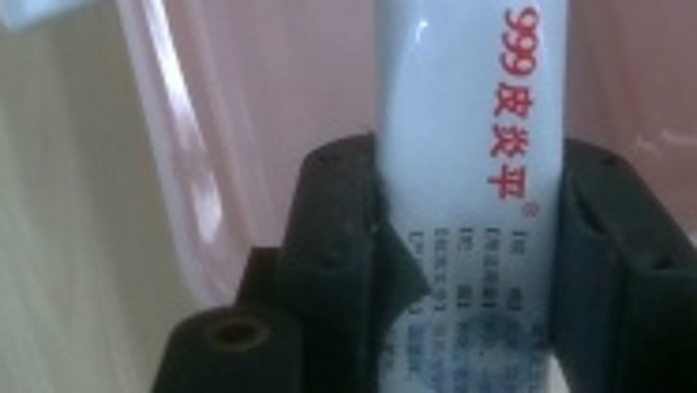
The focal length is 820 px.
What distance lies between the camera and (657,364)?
7.5cm

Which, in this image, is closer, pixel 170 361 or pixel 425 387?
pixel 170 361

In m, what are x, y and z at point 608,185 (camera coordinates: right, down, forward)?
(0.030, -0.001, 0.091)

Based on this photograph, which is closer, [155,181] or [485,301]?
[485,301]

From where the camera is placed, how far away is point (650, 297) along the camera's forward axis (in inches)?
2.89

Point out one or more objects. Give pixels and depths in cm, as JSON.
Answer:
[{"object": "tube", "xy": [462, 91], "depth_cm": 8.8}]

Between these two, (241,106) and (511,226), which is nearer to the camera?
(511,226)

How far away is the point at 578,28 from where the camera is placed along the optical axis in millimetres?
290

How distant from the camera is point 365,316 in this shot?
7.8 cm

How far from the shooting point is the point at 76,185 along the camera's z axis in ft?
0.955

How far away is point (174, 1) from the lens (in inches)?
11.33

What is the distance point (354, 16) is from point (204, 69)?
0.056m

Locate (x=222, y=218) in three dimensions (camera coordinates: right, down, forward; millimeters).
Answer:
(-44, 8, 292)

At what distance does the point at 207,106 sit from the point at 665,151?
158mm

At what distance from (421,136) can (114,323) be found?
0.229 meters

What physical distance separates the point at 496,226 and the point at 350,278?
0.073 ft

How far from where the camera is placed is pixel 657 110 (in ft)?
0.911

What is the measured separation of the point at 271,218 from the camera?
291 mm
